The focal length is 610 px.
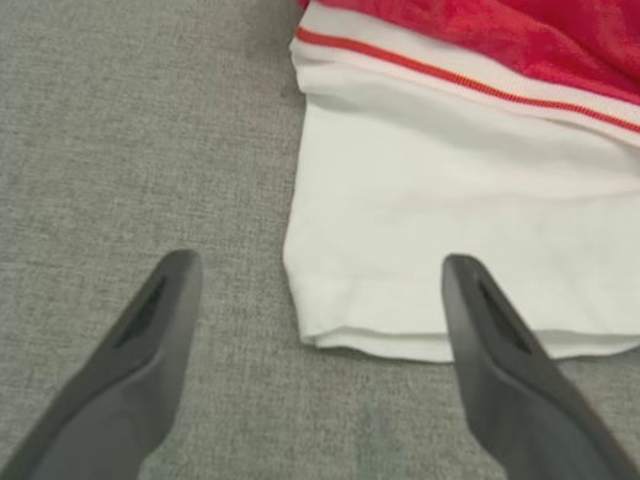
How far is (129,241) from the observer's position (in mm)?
157

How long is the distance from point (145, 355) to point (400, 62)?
0.140 metres

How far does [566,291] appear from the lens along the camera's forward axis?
0.520 ft

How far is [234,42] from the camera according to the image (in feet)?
0.701

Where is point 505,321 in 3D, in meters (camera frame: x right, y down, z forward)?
(0.027, 0.012, 0.088)

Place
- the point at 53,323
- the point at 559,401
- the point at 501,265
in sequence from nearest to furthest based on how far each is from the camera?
the point at 559,401 < the point at 53,323 < the point at 501,265

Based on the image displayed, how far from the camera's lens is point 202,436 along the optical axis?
0.433 feet

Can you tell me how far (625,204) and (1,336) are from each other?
16.9 cm

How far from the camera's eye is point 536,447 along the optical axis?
73 mm

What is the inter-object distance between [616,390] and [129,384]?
127 millimetres

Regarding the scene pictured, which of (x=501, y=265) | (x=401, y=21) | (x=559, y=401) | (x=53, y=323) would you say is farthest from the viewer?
(x=401, y=21)

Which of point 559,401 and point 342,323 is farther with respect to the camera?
point 342,323

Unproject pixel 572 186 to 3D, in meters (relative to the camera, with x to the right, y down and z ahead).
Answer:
(0.076, -0.016, 0.181)

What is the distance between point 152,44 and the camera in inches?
8.14

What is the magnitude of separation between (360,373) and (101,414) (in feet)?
0.268

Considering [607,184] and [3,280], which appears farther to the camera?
[607,184]

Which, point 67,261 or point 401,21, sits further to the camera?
point 401,21

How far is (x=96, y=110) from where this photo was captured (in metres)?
0.184

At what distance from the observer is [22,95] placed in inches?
7.23

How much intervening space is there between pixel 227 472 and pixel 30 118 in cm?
12.1

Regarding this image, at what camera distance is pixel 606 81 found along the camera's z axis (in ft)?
0.642

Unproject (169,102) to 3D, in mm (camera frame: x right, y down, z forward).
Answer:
(-48, -44, 190)

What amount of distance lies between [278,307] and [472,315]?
0.233 feet
